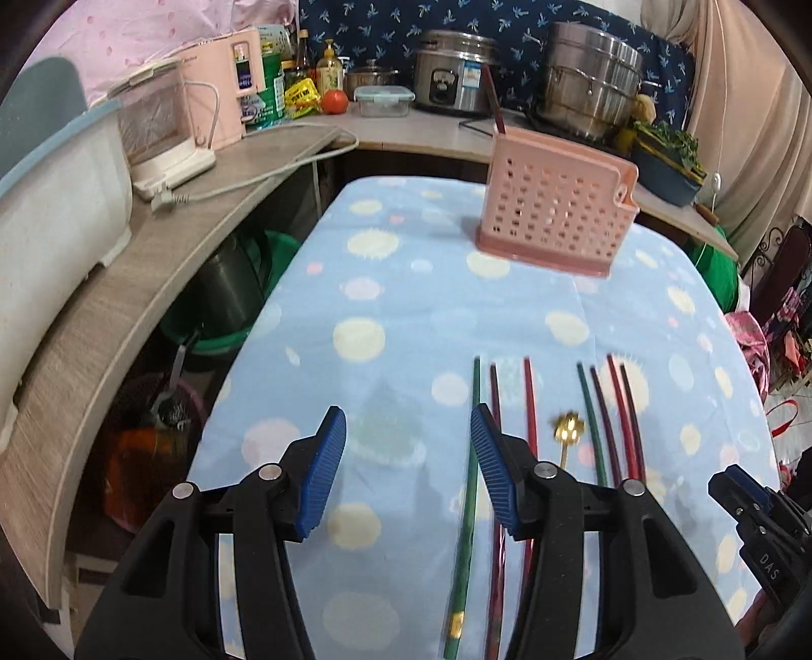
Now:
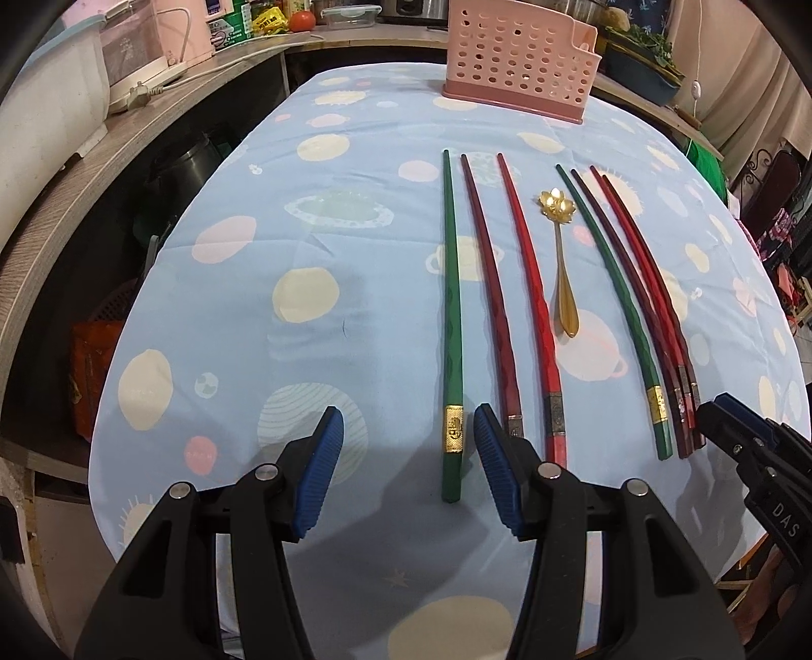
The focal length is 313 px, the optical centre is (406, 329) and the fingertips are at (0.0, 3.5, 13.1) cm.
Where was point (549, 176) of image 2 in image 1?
[569, 382]
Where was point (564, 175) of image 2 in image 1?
[583, 378]
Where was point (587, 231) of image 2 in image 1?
[590, 449]
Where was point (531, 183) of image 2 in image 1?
[551, 397]
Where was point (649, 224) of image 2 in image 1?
[652, 419]
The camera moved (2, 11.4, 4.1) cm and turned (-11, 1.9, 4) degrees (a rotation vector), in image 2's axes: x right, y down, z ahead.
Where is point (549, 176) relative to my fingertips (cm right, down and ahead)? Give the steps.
In image 1: (569, 382)
Lens distortion: too large to triangulate
Depth by eye ≈ 21.4 cm
Right of the camera ≈ 11.7 cm
Down from the camera ≈ -12.5 cm
Offset = (right, down, depth) - fingertips = (11.7, -12.5, 21.4) - (0.0, 3.5, 13.1) = (11.7, -16.0, 8.3) cm
Would the fingertips close on that exact spot? no
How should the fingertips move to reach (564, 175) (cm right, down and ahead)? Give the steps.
In image 1: (583, 378)
Lens distortion: too large to triangulate
Depth by eye ≈ 21.6 cm
Right of the camera ≈ 13.3 cm
Down from the camera ≈ -13.0 cm
Offset = (right, down, depth) - fingertips = (13.3, -13.0, 21.6) - (0.0, 3.5, 13.1) = (13.3, -16.5, 8.5) cm
Would the fingertips close on that exact spot? no
